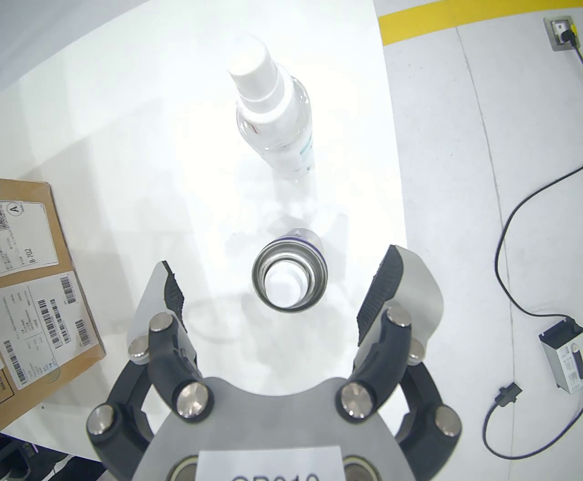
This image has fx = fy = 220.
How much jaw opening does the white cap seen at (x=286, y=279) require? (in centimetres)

2.3 centimetres

